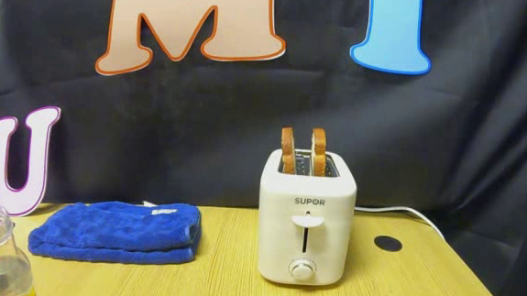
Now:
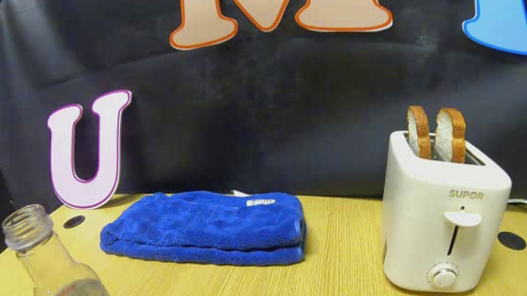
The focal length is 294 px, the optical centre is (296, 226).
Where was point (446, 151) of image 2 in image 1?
[310, 166]
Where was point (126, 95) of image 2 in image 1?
[55, 112]
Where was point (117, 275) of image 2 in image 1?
[42, 272]
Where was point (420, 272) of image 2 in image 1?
[282, 267]
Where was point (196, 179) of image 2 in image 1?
[112, 189]
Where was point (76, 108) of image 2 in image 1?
[12, 121]
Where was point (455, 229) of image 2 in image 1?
[305, 230]
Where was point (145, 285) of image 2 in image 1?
[64, 280]
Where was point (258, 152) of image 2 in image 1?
[165, 167]
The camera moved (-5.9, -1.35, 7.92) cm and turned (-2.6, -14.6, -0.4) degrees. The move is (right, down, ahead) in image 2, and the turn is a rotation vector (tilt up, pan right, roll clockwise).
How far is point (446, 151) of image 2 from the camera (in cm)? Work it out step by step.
In image 1: (310, 166)
Lens distortion: too large to triangulate
Estimated depth ≈ 33.4 cm
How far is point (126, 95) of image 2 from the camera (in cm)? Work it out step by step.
In image 1: (55, 112)
Lens distortion: too large to triangulate
Estimated depth ≈ 47.2 cm
